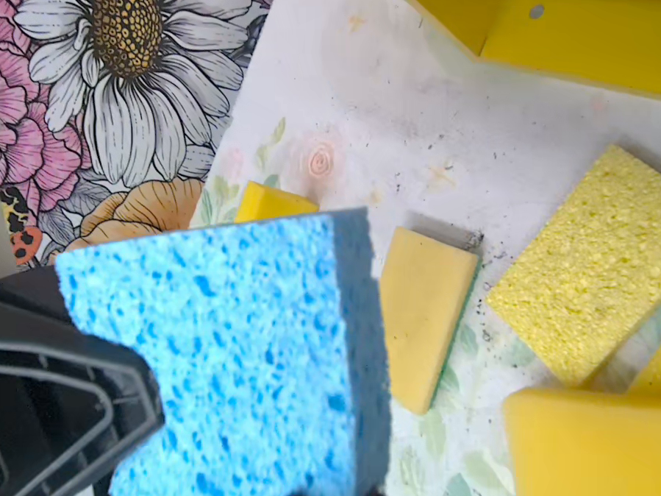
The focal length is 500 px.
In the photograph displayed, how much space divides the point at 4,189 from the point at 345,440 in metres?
0.585

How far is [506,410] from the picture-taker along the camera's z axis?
0.298 m

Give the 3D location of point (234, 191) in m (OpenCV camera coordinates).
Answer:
(-0.112, -0.061, 0.579)

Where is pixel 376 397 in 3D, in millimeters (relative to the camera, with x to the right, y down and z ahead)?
(9, 26, 92)

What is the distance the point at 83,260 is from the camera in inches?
4.38

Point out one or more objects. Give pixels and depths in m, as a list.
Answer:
- sponge (236,382): 0.098 m

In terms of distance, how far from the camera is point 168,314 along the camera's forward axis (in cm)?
10.3

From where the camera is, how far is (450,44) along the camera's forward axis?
0.401 m

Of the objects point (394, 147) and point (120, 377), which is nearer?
point (120, 377)

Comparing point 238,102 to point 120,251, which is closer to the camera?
point 120,251

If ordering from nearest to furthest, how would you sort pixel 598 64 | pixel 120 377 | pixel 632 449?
pixel 120 377, pixel 632 449, pixel 598 64

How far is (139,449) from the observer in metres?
0.117

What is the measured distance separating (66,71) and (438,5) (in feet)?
1.336

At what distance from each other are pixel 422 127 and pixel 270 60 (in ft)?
0.779

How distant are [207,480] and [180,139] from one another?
58.2cm

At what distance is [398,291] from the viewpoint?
380mm

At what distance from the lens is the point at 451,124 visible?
39.1cm

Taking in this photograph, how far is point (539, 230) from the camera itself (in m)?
0.334
